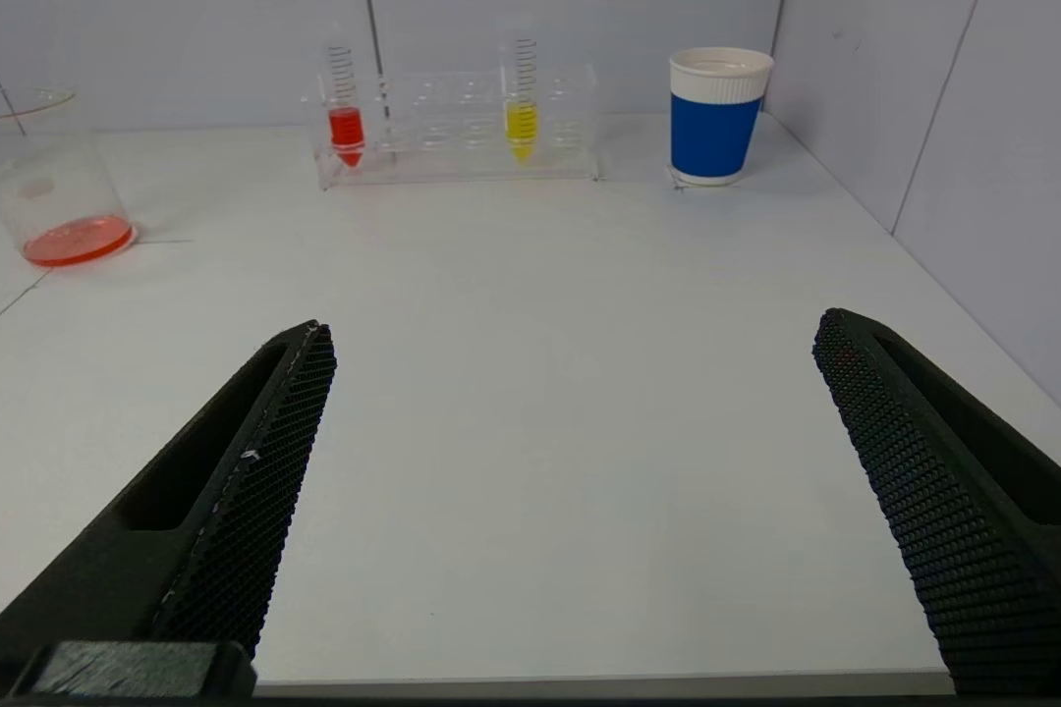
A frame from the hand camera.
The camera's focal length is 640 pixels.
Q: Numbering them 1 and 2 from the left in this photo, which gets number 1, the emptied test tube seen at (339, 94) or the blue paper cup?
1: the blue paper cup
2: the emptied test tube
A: 2
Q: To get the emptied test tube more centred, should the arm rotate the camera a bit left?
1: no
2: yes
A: 2
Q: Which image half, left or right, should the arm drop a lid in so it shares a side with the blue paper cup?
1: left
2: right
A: 2
